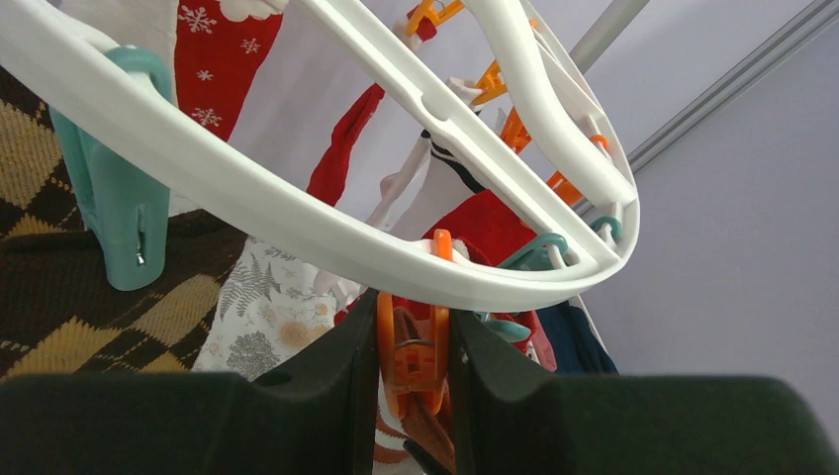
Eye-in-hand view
The teal clip @ (x=606, y=220) sits 102 millimeters from the gripper's fingertips.
Right now, the orange clip @ (x=412, y=360) is 29 millimeters from the gripper tips.
